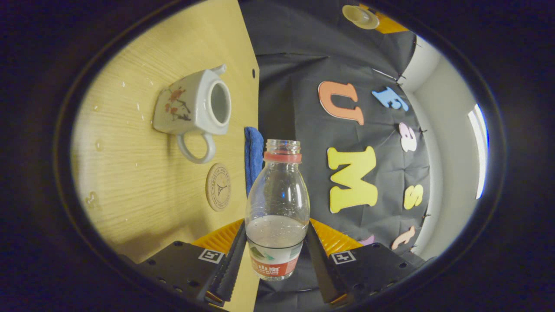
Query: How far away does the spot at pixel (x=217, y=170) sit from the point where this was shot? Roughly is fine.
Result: 277 mm
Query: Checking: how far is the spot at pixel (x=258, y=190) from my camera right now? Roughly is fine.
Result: 113 mm
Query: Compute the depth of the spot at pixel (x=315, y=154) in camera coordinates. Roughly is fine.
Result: 694 mm
